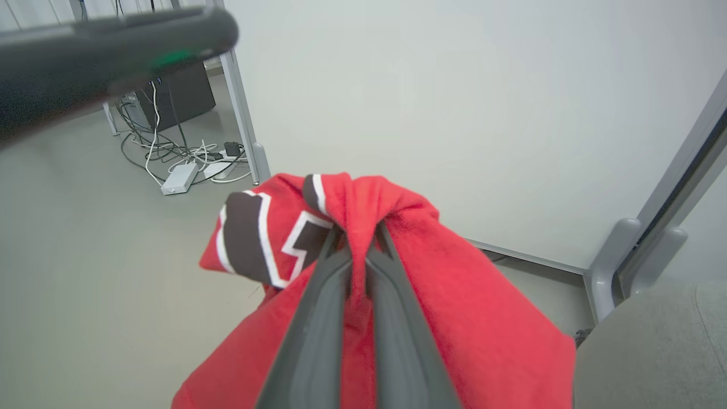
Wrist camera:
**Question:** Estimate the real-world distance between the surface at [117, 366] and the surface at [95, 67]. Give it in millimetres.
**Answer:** Approx. 754 millimetres

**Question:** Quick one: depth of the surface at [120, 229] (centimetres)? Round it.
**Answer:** Approx. 91 centimetres

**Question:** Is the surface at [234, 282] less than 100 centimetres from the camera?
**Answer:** Yep

